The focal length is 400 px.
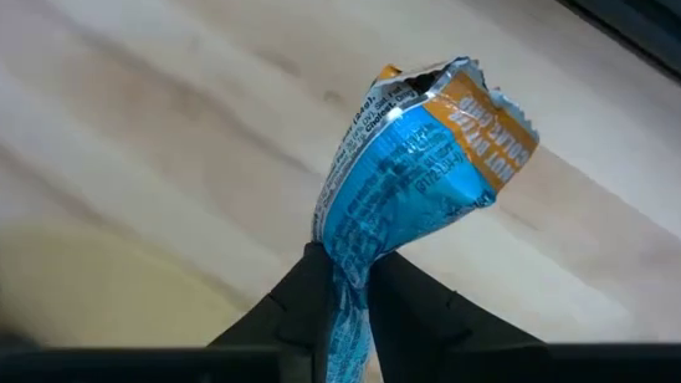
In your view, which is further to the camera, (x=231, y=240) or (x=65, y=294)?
(x=65, y=294)

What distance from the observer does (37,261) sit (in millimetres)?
258

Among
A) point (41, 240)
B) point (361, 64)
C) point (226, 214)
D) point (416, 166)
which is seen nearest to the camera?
point (416, 166)

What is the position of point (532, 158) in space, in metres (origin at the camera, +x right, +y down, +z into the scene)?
(0.092, -0.016, 0.200)

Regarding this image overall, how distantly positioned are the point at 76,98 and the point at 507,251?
9.94 inches

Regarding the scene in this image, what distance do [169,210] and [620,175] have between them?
237 mm

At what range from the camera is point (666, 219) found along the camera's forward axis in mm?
200

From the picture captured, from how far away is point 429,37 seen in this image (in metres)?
0.191

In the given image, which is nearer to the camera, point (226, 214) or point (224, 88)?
point (224, 88)

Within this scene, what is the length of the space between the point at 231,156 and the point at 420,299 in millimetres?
168

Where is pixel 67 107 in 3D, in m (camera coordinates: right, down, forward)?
(-0.158, -0.049, 0.224)

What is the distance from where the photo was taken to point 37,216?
0.813 ft

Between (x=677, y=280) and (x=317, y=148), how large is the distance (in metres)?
0.191

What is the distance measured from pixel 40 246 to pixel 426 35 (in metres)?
0.269

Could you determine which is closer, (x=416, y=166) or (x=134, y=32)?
(x=416, y=166)

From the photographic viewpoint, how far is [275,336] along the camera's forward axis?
6.0 centimetres

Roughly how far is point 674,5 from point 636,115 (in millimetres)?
45

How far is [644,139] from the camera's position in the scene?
0.191m

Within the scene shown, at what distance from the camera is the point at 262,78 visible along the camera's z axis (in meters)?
0.206

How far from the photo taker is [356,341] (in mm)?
108

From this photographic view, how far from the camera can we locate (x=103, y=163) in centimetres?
23.1

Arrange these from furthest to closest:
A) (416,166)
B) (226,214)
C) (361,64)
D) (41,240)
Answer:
(41,240) → (226,214) → (361,64) → (416,166)

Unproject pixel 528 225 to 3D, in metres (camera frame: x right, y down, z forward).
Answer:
(0.095, 0.017, 0.210)
